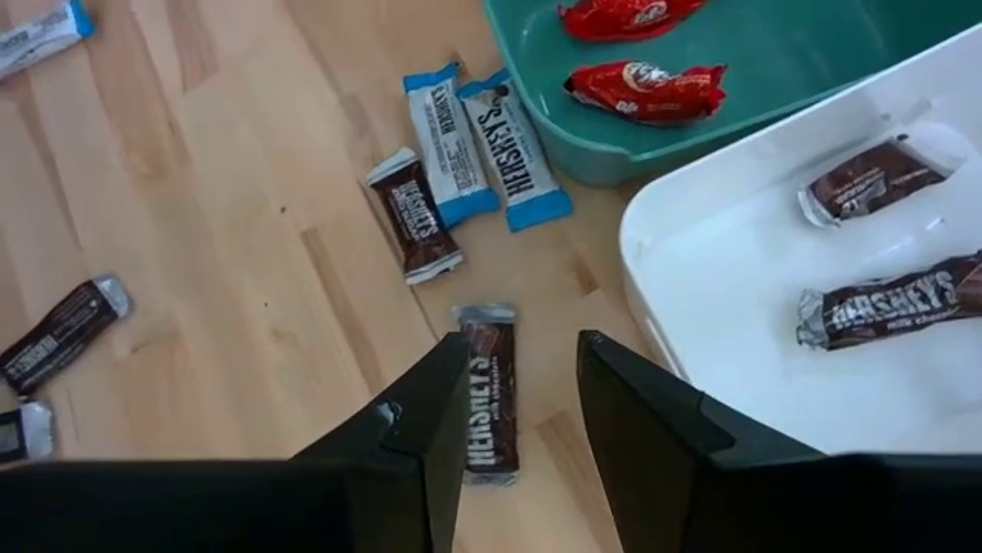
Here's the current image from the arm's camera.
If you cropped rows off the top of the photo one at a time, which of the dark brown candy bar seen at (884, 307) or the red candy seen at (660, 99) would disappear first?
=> The red candy
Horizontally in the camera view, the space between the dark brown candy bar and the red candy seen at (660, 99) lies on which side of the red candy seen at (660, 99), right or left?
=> Right
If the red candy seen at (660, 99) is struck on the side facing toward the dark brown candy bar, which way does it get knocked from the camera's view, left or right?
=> Left
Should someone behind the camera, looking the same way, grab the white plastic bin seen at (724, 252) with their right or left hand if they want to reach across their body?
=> Left
